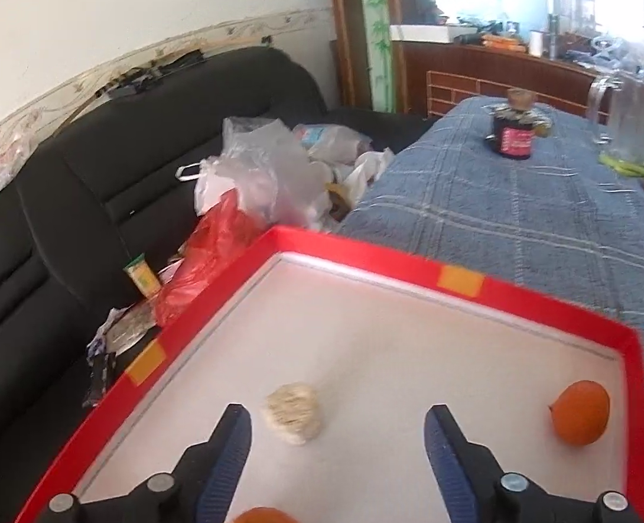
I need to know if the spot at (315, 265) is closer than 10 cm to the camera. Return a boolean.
False
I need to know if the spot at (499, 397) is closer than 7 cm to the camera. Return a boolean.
False
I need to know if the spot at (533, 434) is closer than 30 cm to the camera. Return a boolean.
True
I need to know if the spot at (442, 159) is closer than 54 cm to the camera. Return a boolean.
True
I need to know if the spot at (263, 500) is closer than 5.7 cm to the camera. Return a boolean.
False
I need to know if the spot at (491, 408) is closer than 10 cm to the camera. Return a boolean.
False
